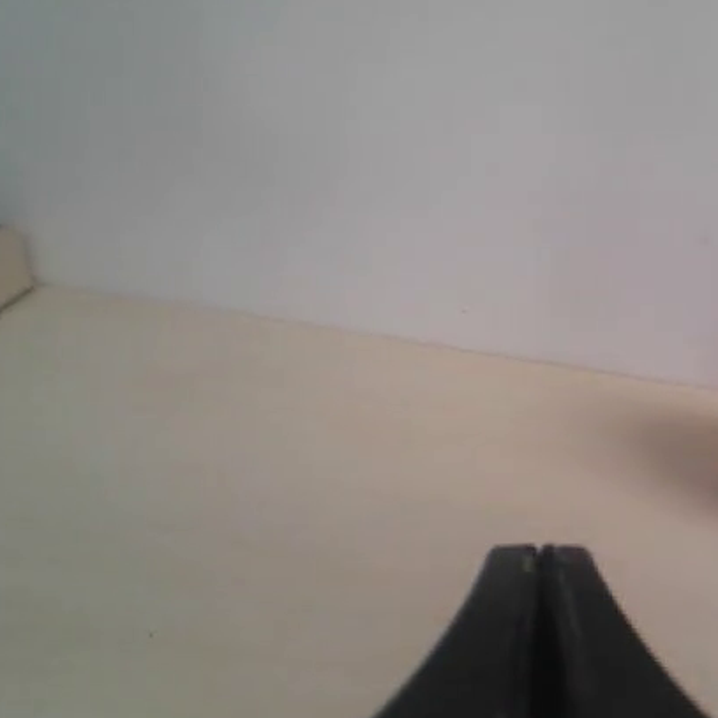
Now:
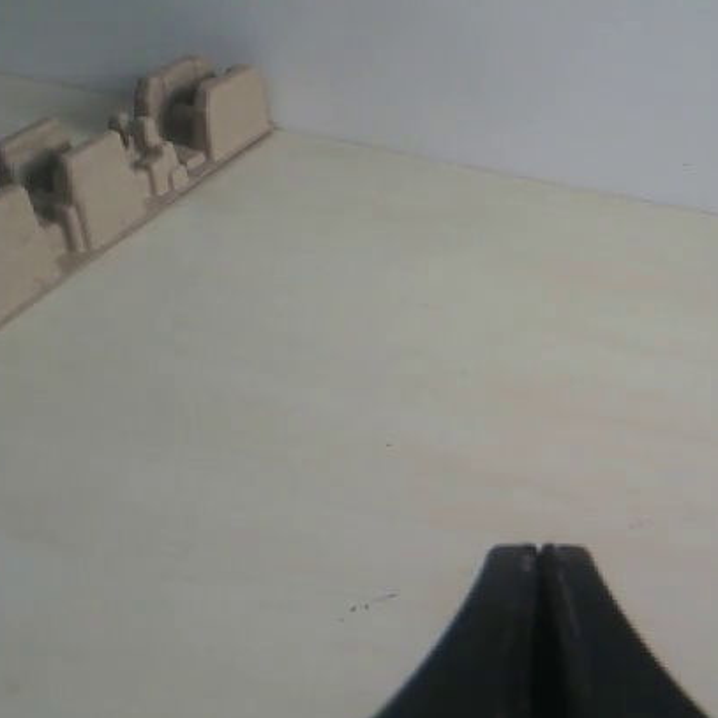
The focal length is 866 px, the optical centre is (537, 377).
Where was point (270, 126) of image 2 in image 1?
[33, 282]
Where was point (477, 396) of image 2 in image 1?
[253, 566]
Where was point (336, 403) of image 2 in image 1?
[94, 590]
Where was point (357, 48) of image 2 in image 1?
[127, 205]
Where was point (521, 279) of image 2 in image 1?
[304, 435]
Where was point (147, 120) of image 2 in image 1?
out of view
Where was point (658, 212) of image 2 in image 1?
[443, 356]
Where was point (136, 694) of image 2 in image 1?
out of view
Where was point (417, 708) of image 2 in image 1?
on the gripper
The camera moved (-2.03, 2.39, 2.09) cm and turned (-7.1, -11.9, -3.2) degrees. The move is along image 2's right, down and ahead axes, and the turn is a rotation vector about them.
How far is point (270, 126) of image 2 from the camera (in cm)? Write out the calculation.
Match in image 1: (33, 282)
Lens distortion: small
Without the rotation = (33, 282) rotated by (7.1, 11.9, 3.2) degrees = (251, 163)
Disparity in y = 163 − 126 = 37 px
Pixels from centre = 163 − 377 = -214 px
Depth = (focal length × move down − pixels from centre × move ahead) ÷ disparity = (866 × 2.39 − (-214) × 2.09) ÷ 37 = (2069.74 − (-447.26)) ÷ 37 = 2517 ÷ 37 = 68.0 cm
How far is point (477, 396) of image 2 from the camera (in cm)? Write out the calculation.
Match in image 1: (253, 566)
Lens distortion: small
Without the rotation = (253, 566) rotated by (7.1, 11.9, 3.2) degrees = (439, 440)
Disparity in y = 440 − 396 = 44 px
Pixels from centre = 440 − 377 = 63 px
Depth = (focal length × move down − pixels from centre × move ahead) ÷ disparity = (866 × 2.39 − 63 × 2.09) ÷ 44 = (2069.74 − 131.67) ÷ 44 = 1938.07 ÷ 44 = 44.0 cm
